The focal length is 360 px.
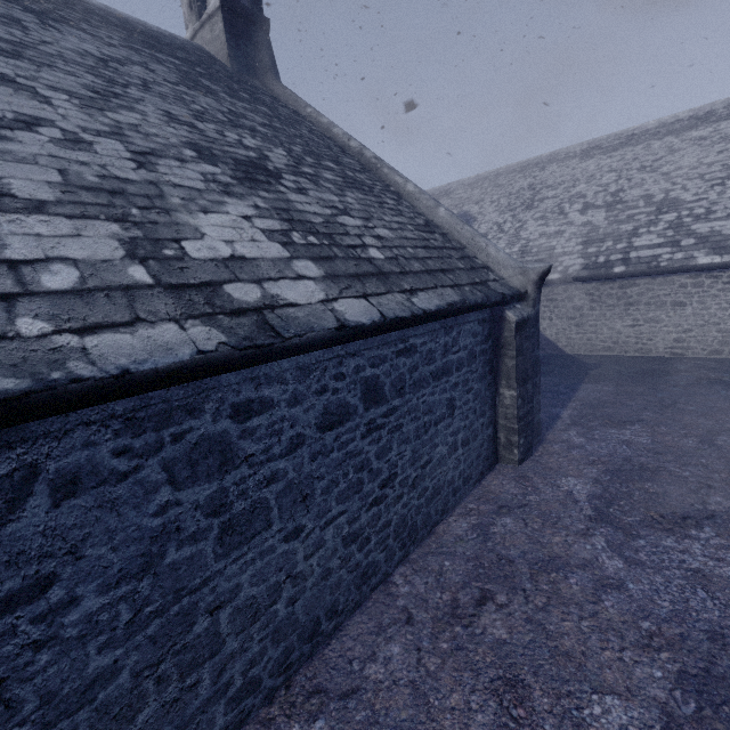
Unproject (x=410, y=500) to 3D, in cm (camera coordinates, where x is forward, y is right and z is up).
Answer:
(436, 54, -161)

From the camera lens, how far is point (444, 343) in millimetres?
4770

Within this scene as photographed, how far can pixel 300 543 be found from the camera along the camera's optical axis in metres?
3.13

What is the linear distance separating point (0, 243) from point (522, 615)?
4.97 metres

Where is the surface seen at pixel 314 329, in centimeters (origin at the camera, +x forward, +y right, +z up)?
(290, -40, 29)

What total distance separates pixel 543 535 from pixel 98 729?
14.5 feet

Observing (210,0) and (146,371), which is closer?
(146,371)

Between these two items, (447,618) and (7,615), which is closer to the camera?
(7,615)

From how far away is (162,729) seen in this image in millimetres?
2348

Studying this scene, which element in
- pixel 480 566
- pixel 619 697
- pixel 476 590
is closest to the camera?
pixel 619 697

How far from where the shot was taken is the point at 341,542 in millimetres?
3510

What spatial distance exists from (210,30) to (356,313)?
30.5 feet

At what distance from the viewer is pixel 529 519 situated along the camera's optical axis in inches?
189

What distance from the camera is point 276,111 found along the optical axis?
731 centimetres

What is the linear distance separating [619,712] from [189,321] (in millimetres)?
4097

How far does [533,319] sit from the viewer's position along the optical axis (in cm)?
620

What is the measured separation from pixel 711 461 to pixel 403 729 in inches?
239

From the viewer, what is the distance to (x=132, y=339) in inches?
82.2

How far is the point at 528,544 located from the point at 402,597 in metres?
1.69

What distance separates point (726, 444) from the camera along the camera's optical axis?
618 cm

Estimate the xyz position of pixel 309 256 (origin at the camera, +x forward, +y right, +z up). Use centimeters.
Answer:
(377, -57, 113)

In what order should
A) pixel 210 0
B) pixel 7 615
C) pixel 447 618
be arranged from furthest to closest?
pixel 210 0, pixel 447 618, pixel 7 615

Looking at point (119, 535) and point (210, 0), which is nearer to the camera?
point (119, 535)
